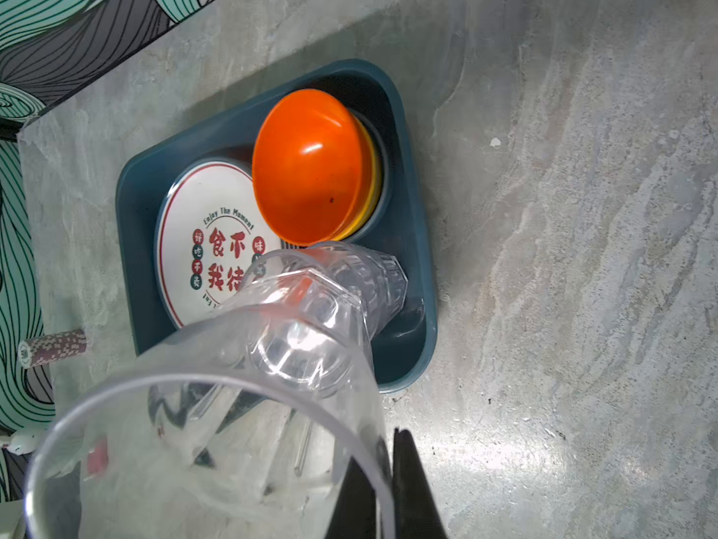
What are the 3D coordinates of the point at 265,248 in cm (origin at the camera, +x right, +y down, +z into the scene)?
(-9.5, -2.1, 35.4)

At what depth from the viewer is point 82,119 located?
0.55 m

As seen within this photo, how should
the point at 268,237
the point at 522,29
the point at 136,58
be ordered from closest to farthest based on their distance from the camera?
the point at 522,29 → the point at 268,237 → the point at 136,58

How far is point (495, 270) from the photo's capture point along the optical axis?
281 mm

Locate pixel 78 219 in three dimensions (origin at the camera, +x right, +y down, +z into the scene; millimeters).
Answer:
(-452, -77, 570)

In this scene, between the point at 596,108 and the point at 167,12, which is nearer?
the point at 596,108

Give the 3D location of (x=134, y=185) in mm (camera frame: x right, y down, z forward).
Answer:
(-254, -91, 395)

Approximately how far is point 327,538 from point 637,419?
0.29 meters

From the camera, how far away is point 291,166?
0.29 m

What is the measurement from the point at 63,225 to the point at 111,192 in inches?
5.55

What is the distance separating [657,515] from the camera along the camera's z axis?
241 mm

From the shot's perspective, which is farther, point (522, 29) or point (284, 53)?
point (284, 53)

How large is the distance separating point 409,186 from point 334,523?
20.4cm

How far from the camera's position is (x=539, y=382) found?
272mm

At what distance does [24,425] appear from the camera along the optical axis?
651mm

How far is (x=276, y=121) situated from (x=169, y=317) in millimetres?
260

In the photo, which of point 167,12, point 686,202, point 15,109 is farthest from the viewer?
point 15,109

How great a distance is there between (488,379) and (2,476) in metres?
0.82

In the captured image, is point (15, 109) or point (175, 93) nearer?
point (175, 93)

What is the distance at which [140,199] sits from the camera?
1.331 feet

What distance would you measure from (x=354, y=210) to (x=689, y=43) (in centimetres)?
26.1

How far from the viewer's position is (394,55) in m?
0.31

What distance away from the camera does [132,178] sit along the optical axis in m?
0.39
